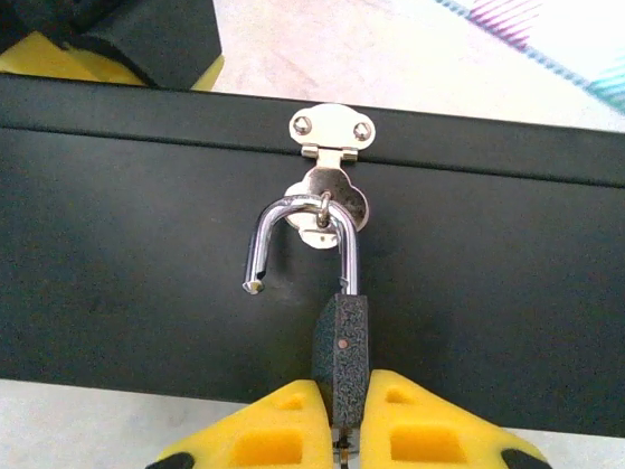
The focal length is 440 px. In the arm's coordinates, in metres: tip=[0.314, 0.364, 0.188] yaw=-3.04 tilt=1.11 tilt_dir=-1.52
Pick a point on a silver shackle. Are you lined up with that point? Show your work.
Silver shackle: pixel (281, 208)
Going straight down, the gripper lands at: (343, 403)
Offset right in the picture ≈ -0.016 m
Offset up in the picture ≈ 0.045 m
Picture right, in the arm's axes = (cos(yaw), sin(yaw)) = (cos(-3.04), sin(-3.04)) = (-0.995, -0.101)
Picture up, in the arm's axes = (-sin(yaw), cos(yaw)) = (0.101, -0.995)
Move = offset right * picture right + offset up * picture up = -0.016 * (-0.995, -0.101) + 0.045 * (0.101, -0.995) = (0.020, -0.043) m
Target = tip + move = (0.314, 0.364) + (0.020, -0.043) = (0.334, 0.321) m
Distance to move = sqrt(0.020^2 + (-0.043)^2) = 0.047 m
Lined up (within 0.02 m)? 0.047 >= 0.02, so no
